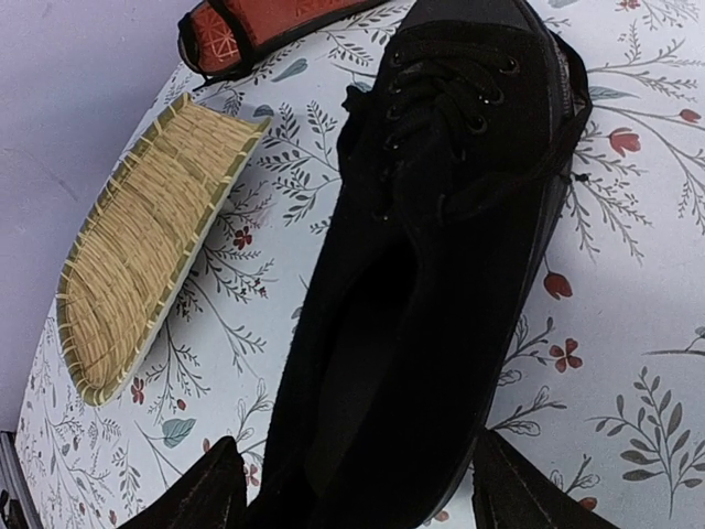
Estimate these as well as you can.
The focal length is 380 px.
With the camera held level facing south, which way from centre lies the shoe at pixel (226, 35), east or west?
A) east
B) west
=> A)
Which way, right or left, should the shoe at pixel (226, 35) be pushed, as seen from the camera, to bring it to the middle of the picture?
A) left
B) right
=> B)
